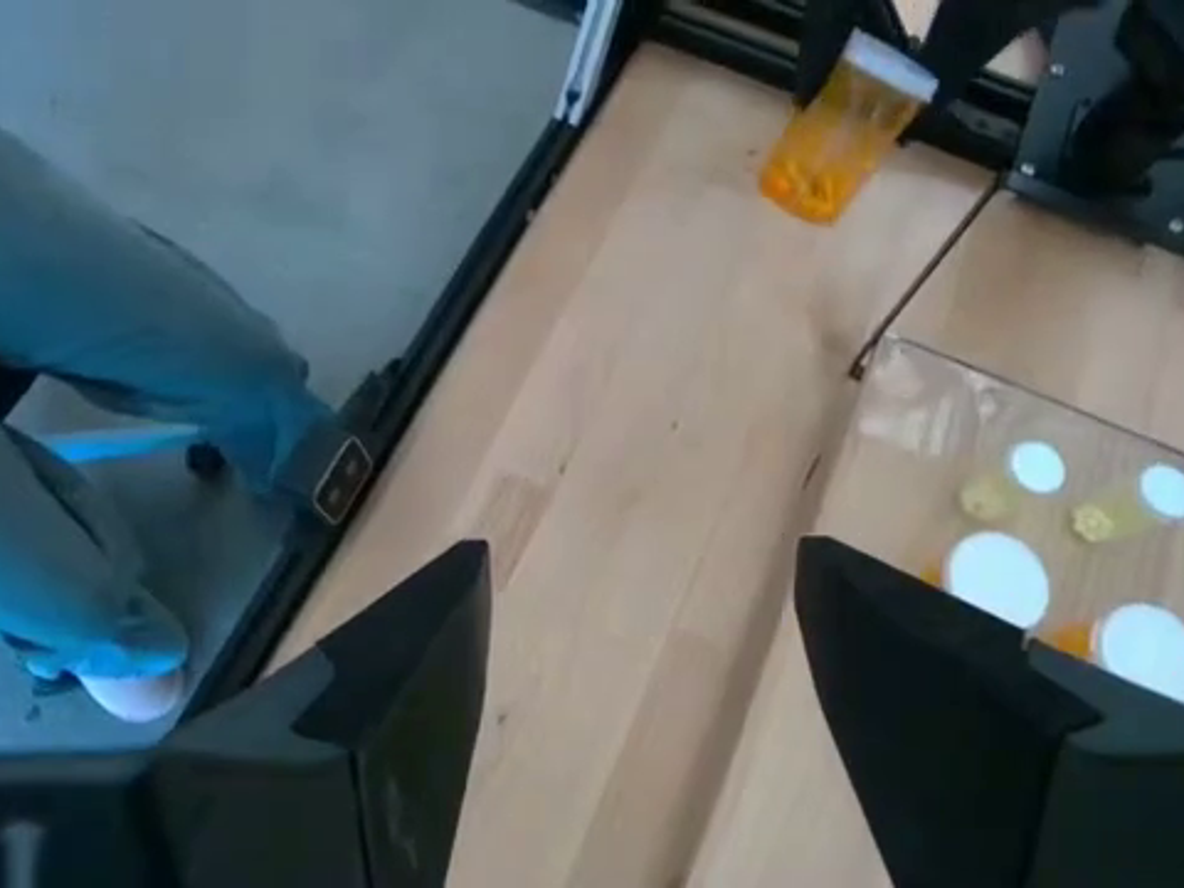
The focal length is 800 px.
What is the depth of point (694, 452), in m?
0.492
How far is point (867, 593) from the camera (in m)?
0.087
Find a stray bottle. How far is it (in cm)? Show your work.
Position in the image: (844, 131)
Edges: (809, 107), (882, 158)
Apparent size = √((882 − 809)² + (158 − 107)²) = 89 px
Physical size ≈ 3.5 cm
Depth = focal length × physical size / apparent size = 800 × 3.5 / 89 = 31.5 cm
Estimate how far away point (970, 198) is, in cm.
57.8
